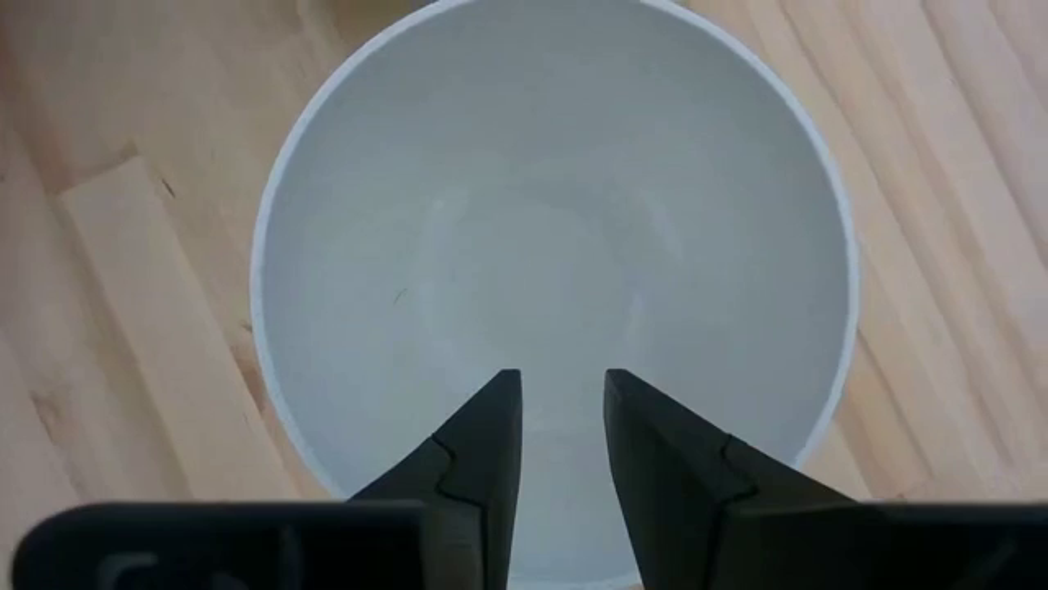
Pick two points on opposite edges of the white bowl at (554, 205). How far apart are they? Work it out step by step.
True size ≈ 15.8 cm
Opposite edges: (251, 294), (855, 294)
Size in the image = 855 − 251 = 604 px
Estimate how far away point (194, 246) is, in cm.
24.3
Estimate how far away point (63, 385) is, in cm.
24.3
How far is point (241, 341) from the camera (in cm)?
24.3
